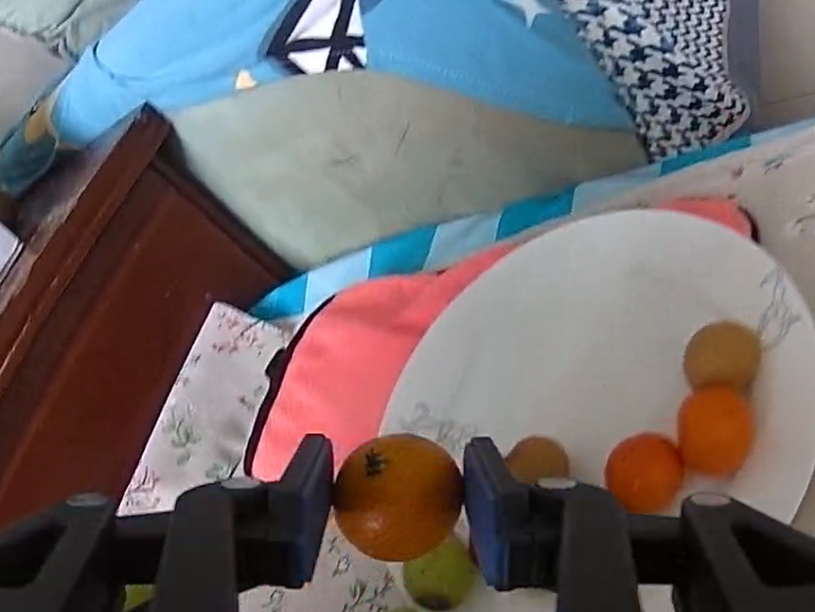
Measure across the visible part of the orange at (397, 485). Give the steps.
Physical size ~ 2.5 cm
Opposite edges: (397, 435), (397, 562)
Size in the image = 562 - 435 = 127 px
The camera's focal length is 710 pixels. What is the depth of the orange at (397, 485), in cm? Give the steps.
Depth = focal length * physical size / size in the image = 710 * 2.5 / 127 = 14.0 cm
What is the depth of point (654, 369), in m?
0.28
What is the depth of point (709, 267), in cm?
27.8
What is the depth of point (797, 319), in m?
0.23
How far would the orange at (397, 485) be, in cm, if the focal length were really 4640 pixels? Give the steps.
Depth = focal length * physical size / size in the image = 4640 * 2.5 / 127 = 91.3 cm
